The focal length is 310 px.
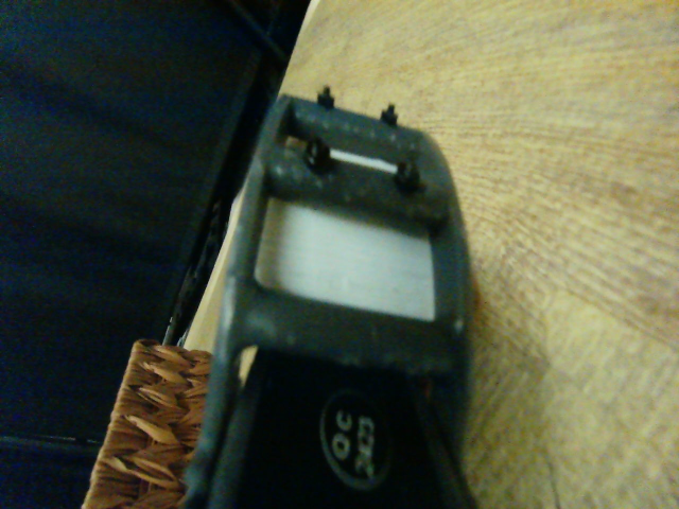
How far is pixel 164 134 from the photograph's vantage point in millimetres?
489

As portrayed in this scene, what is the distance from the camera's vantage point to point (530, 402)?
0.068m

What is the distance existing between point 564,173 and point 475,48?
0.077 m

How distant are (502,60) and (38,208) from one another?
58.9cm

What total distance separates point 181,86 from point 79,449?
648 mm

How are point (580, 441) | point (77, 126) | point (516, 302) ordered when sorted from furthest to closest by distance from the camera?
point (77, 126) → point (516, 302) → point (580, 441)

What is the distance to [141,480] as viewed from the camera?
0.149 m

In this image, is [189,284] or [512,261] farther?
[189,284]

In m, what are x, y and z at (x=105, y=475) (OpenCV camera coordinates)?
(-0.105, 0.123, 0.142)

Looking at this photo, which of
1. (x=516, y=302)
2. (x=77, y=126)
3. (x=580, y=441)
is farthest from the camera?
(x=77, y=126)

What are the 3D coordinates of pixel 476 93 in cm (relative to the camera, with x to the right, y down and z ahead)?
(6.5, -5.5, 11.5)

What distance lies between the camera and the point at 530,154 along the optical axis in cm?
8.8

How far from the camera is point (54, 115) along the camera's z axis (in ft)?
1.398

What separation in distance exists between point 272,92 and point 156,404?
51.8 cm

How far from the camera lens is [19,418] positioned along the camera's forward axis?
0.460 m

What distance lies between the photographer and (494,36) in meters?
0.115

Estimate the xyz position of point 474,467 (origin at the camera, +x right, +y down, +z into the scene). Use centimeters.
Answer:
(4.1, 6.1, 7.3)

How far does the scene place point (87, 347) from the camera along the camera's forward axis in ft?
1.614

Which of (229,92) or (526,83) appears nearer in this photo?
(526,83)

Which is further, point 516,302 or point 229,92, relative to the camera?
point 229,92

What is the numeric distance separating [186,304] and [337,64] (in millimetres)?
481

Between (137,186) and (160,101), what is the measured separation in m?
0.145

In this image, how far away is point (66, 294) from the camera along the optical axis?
0.468 metres
